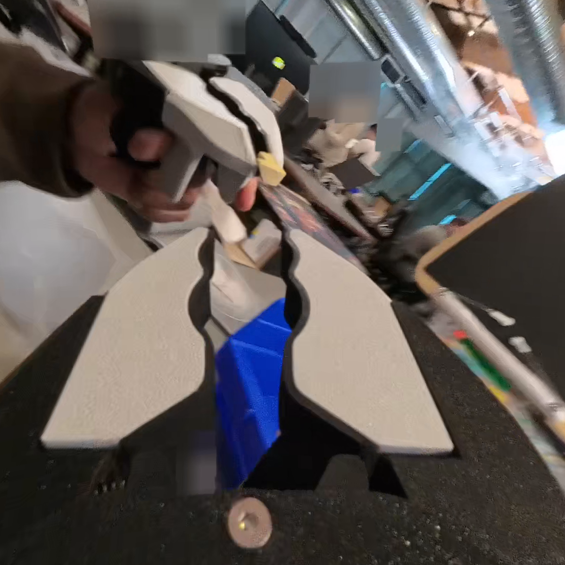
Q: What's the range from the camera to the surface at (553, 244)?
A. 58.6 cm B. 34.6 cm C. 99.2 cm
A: A.
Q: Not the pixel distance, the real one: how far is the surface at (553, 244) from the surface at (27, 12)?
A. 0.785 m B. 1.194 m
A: A.
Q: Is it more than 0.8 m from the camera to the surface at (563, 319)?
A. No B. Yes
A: A.
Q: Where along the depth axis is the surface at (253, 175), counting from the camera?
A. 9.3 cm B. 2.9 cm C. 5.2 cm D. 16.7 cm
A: D.
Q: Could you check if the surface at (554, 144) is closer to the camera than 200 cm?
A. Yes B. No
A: B.
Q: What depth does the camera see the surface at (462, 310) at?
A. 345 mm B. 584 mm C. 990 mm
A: B.
